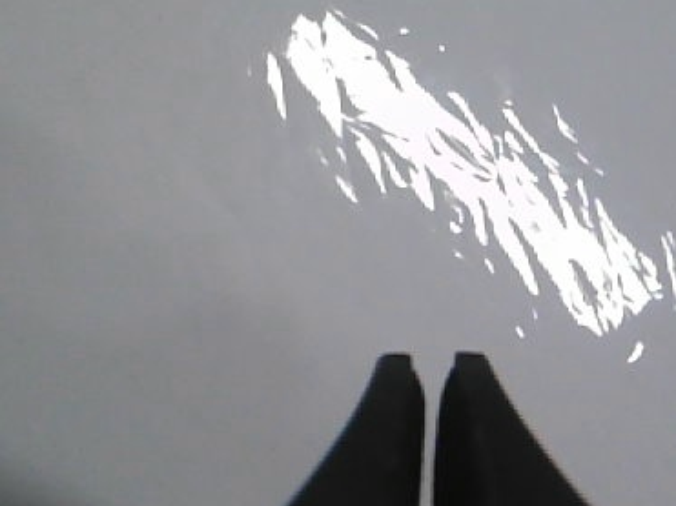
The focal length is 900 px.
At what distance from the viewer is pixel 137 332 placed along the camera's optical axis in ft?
0.641

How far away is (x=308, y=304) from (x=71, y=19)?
0.079 m

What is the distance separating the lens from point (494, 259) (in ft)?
0.736

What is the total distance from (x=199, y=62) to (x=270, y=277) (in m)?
0.050

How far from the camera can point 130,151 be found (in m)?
0.194

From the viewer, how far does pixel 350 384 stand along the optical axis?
209mm

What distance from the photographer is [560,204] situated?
23.1cm

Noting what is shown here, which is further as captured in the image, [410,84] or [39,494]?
[410,84]

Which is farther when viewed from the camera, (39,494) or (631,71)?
(631,71)

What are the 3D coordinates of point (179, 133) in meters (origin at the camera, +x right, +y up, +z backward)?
(-0.034, 0.026, -0.197)

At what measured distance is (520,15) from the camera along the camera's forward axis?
22.4 cm

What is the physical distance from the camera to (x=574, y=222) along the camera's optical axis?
0.232 meters

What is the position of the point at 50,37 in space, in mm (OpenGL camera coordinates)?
(-59, 45, -190)

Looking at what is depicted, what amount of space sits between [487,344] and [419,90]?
6.5 centimetres

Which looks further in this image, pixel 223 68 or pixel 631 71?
pixel 631 71

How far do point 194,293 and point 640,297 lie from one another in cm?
11.8

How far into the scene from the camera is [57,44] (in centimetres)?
19.1

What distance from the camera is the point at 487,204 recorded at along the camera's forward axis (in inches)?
8.83

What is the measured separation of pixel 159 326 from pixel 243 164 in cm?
3.8

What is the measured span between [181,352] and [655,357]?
0.407ft

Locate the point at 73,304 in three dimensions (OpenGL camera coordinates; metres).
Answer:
(-0.053, -0.010, -0.193)
